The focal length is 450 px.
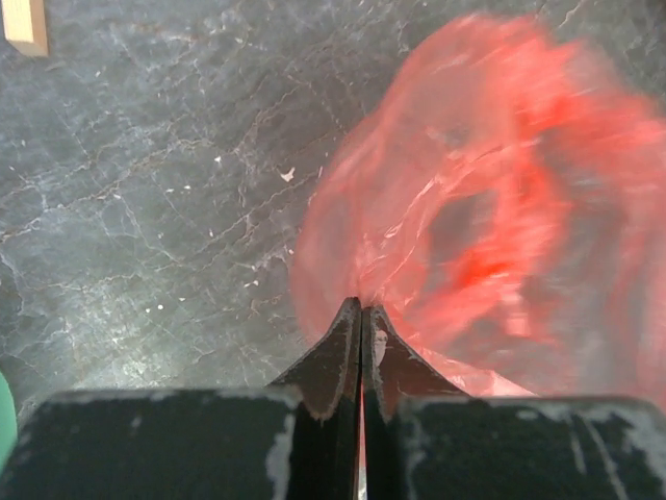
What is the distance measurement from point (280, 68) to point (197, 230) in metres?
0.121

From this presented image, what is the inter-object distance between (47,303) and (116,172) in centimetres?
8.7

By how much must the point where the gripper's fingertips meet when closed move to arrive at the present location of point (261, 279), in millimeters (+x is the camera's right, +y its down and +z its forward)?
(-57, 1, 159)

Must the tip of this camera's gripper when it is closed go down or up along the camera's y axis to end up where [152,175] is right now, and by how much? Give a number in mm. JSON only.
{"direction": "up", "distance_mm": 65}

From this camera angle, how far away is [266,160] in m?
0.305

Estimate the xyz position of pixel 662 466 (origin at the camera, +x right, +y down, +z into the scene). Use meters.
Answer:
(0.022, 0.014, 0.028)

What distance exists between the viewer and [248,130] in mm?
301

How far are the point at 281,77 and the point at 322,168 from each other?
0.065 metres

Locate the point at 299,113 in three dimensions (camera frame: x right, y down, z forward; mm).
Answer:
(-22, -93, 309)

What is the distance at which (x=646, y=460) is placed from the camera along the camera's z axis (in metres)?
0.028

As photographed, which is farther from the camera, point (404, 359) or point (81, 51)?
point (81, 51)

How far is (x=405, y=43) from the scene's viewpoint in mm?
327

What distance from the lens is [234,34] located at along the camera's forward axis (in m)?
0.296

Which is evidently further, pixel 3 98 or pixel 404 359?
pixel 3 98

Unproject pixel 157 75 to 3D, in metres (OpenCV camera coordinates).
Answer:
(-0.107, -0.107, 0.285)

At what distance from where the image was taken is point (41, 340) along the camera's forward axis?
0.904ft

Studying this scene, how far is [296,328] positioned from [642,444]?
0.294 metres

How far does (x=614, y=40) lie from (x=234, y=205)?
1.190 ft

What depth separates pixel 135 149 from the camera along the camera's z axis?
11.17 inches

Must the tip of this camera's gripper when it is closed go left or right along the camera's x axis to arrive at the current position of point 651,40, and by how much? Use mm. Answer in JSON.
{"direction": "right", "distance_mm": 287}

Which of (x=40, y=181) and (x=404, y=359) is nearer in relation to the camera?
(x=404, y=359)

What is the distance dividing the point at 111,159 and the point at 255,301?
0.123 m

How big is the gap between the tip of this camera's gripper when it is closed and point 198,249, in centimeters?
17.7

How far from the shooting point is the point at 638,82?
39.2cm

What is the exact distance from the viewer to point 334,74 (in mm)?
314
